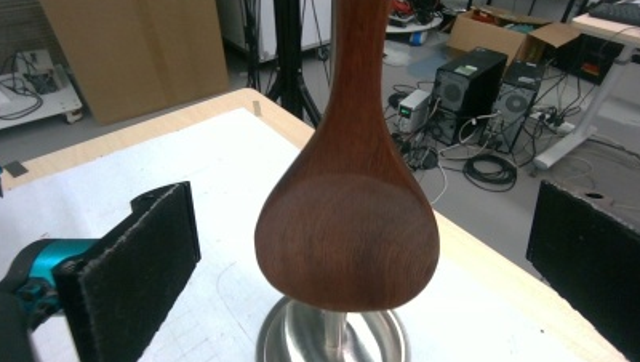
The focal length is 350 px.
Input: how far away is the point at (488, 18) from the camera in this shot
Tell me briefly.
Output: 2.45 m, roughly.
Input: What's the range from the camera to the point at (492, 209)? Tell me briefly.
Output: Looks like 1.40 m.
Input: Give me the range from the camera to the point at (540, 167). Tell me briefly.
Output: Roughly 1.53 m from the viewpoint.
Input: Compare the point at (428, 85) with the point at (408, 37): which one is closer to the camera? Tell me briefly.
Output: Looks like the point at (428, 85).
